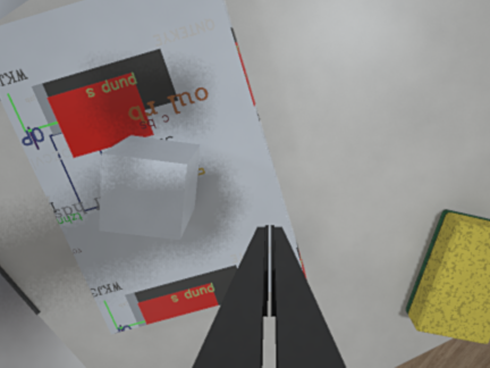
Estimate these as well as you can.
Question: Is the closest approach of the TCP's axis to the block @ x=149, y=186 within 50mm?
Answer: no

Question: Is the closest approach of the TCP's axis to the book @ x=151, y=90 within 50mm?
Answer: no

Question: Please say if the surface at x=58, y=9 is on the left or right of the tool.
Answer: My answer: left.

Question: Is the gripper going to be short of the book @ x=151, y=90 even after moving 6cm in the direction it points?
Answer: yes

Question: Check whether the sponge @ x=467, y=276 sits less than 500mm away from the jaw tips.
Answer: yes

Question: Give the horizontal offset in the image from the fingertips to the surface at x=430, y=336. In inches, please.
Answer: 5.6in right or so.

